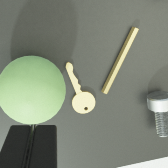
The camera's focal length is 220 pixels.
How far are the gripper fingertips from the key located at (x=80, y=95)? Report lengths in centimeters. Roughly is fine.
approx. 12 centimeters
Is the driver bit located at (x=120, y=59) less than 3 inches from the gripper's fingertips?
no
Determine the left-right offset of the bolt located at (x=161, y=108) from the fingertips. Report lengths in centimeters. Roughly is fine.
11 centimeters to the right
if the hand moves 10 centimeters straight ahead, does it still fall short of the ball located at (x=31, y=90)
no
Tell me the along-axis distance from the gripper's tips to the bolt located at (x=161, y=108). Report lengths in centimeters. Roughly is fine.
approx. 10 centimeters
